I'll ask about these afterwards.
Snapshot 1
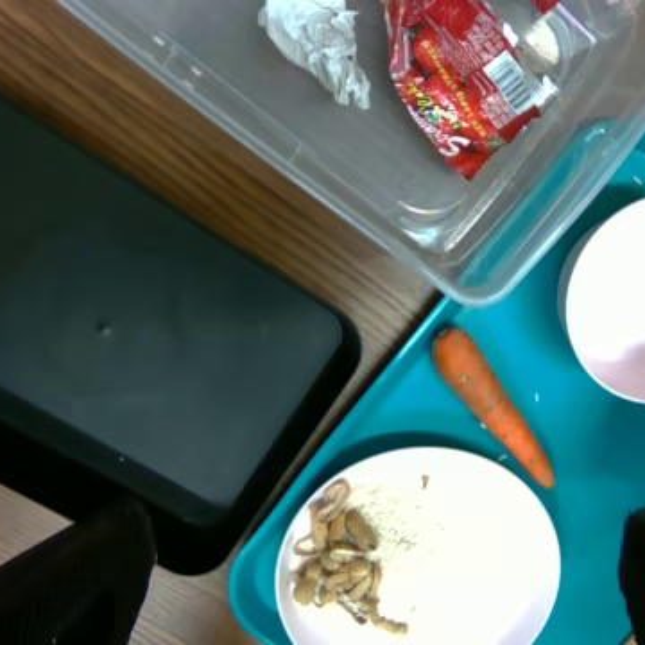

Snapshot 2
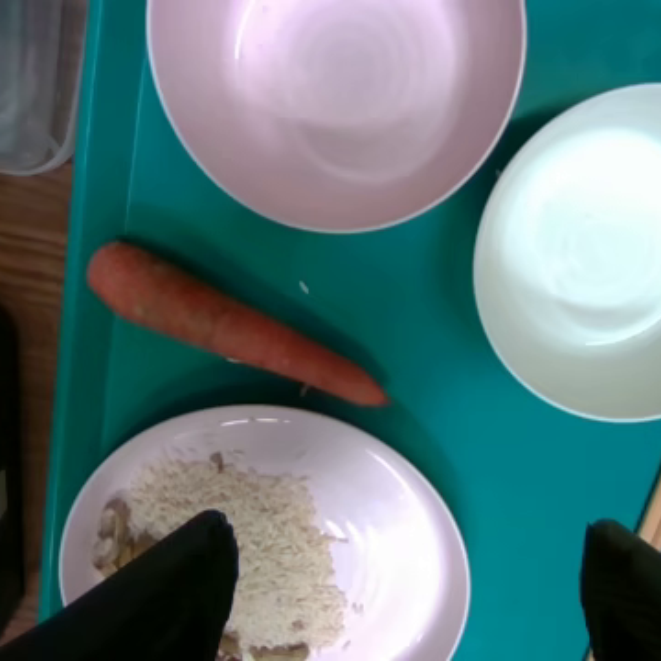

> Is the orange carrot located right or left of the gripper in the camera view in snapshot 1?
right
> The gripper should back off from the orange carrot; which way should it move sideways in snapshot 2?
right
